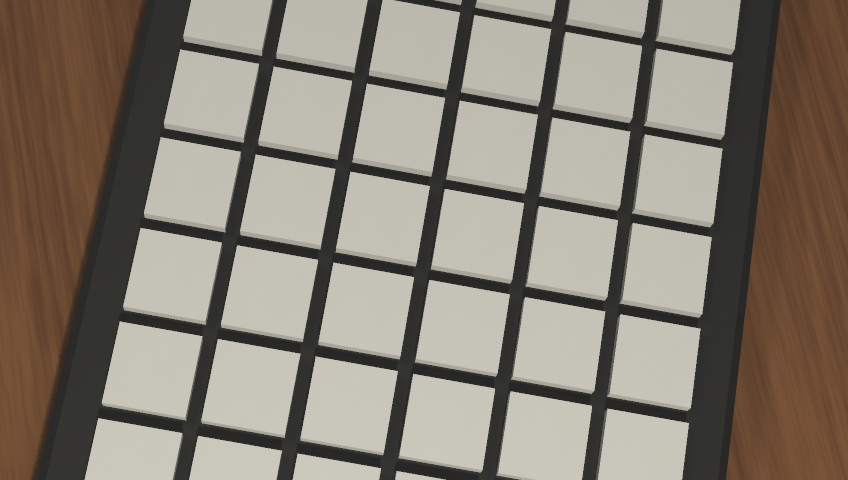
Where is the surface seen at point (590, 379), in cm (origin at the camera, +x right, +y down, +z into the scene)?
(3.2, 2.7, 34.0)

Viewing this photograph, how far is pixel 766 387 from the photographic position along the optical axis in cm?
36.0

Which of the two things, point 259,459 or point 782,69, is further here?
point 782,69

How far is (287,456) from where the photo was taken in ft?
1.096

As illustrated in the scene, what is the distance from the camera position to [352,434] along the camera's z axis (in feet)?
1.093

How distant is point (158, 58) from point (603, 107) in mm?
90

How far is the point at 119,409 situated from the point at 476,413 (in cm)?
6.8

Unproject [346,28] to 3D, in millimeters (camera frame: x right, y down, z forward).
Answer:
(-16, -43, 356)

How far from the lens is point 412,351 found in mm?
342

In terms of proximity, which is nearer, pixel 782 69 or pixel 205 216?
pixel 205 216

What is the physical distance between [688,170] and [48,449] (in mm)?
137

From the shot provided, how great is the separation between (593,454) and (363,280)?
56 mm

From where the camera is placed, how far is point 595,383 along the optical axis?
0.343 meters

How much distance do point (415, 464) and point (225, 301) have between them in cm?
4.9

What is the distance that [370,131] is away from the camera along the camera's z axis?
1.150ft

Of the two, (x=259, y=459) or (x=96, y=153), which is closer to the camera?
(x=259, y=459)

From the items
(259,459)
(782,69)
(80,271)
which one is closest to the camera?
(259,459)

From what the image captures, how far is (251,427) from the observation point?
0.332 meters

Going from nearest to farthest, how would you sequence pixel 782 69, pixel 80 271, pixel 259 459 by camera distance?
1. pixel 259 459
2. pixel 80 271
3. pixel 782 69

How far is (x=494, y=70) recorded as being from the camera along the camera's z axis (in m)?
0.356

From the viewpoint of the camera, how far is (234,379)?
1.097ft

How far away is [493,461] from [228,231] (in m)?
0.069

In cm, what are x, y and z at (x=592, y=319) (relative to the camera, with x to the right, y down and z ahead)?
(3.3, 1.6, 34.3)
